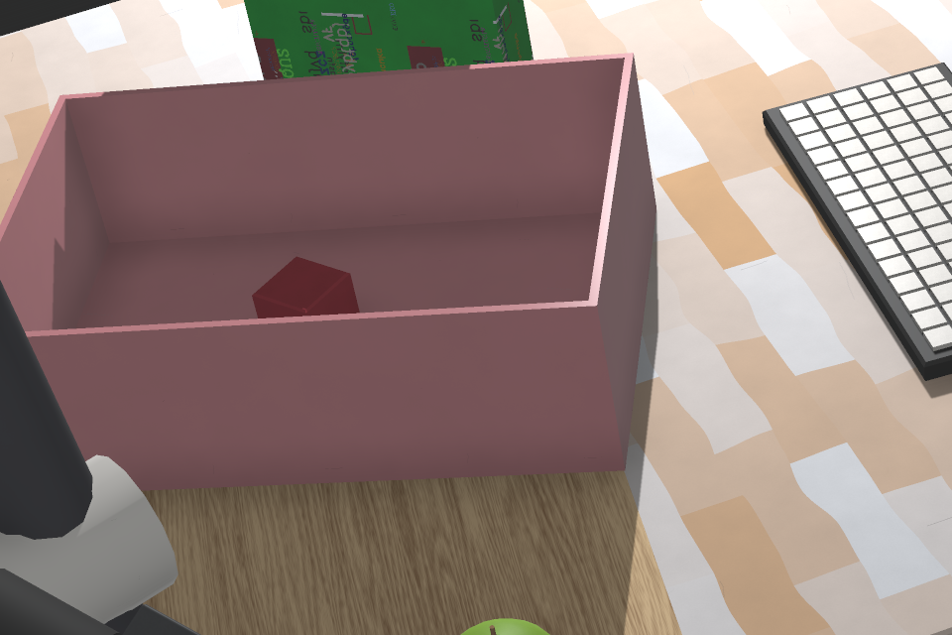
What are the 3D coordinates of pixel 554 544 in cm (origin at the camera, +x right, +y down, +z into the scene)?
(4.4, 12.7, 143.2)

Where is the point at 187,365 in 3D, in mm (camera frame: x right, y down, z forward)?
(-165, 28, 1465)

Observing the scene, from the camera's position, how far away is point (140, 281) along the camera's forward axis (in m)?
1.70

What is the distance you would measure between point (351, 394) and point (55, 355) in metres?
0.17

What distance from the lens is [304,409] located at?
147.4 centimetres

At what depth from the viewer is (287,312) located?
62.15 inches

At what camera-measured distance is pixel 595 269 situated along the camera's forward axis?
1428 mm

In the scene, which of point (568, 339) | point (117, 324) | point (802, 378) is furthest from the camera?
point (117, 324)

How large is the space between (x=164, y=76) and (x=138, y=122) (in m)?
0.24

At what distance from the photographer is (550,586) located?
4.610 feet

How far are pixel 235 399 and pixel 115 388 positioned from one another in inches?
2.78

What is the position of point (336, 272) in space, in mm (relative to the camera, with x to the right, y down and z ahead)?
(-87, -28, 1594)

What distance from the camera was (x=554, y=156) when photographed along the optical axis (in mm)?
1653

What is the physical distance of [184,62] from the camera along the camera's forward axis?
193.0 centimetres

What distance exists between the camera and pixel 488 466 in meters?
1.48

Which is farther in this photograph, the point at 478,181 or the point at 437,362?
the point at 478,181

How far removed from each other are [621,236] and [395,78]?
0.21m

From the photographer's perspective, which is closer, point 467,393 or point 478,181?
point 467,393

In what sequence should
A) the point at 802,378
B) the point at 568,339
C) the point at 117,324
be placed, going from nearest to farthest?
the point at 568,339 → the point at 802,378 → the point at 117,324

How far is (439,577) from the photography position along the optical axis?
1426 mm

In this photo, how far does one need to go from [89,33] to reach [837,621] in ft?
2.93

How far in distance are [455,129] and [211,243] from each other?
0.19m

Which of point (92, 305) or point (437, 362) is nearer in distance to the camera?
point (437, 362)
